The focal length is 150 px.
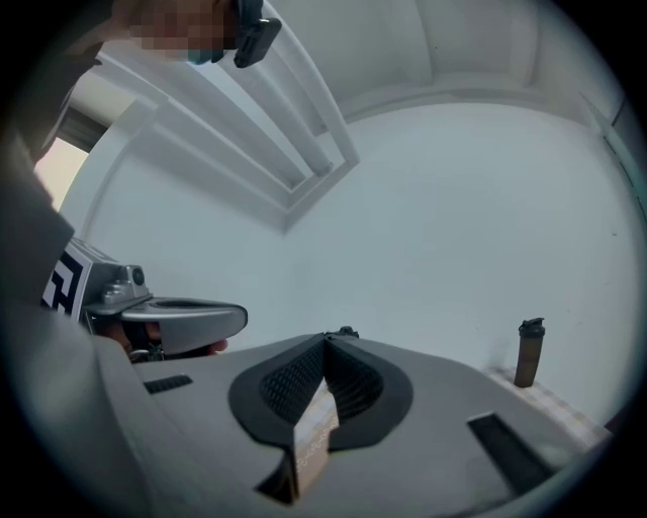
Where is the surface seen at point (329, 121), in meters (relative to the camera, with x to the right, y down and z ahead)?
(0.024, -0.716, 0.649)

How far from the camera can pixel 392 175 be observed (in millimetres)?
772

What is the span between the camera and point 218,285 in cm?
63.0

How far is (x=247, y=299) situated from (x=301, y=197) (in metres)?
0.772

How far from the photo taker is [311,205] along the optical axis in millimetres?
994

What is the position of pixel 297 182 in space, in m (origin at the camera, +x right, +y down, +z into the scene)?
(-0.212, -0.594, 1.130)

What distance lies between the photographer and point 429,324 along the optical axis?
0.522 m

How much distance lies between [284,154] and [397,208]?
0.807 meters

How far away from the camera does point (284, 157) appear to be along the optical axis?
3.036 feet

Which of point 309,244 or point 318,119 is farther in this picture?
point 318,119

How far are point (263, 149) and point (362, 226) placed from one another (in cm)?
82.5

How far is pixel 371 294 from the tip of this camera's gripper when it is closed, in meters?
0.616

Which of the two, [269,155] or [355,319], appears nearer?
[355,319]

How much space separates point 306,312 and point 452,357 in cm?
71.5

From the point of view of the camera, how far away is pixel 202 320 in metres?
0.093

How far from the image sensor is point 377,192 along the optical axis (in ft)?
2.590

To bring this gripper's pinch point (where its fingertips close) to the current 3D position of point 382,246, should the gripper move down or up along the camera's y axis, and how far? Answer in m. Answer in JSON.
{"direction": "up", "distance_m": 0.106}

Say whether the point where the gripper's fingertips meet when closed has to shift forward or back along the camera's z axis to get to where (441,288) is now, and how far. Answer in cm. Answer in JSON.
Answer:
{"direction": "forward", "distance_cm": 42.9}

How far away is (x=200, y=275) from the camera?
0.558 metres

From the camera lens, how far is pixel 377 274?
2.236 feet

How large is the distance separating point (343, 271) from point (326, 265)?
0.351 ft

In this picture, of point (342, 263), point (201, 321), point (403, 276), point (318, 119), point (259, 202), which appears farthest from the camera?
point (318, 119)

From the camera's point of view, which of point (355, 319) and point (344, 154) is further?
point (344, 154)

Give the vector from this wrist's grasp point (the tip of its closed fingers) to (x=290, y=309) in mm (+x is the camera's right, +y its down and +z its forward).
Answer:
(-190, 249, 746)

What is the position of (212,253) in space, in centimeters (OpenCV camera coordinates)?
(-52.1, -1.9, 61.9)

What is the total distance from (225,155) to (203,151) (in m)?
0.141

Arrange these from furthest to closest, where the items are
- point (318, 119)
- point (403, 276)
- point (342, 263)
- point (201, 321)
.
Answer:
1. point (318, 119)
2. point (342, 263)
3. point (403, 276)
4. point (201, 321)
